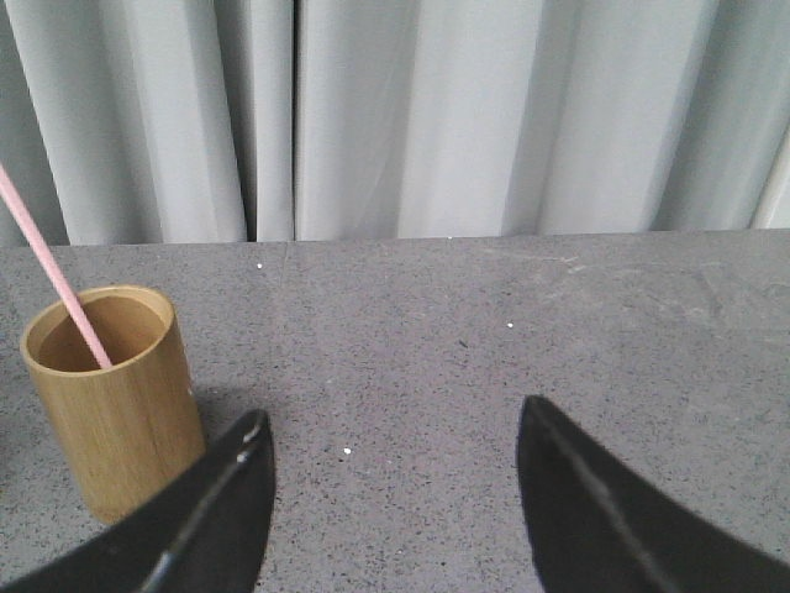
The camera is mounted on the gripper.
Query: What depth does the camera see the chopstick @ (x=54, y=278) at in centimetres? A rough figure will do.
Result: about 35 centimetres
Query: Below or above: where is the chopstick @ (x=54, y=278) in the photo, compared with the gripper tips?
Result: above
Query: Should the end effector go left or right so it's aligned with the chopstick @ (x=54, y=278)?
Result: left
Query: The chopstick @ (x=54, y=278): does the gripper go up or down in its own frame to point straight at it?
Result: down
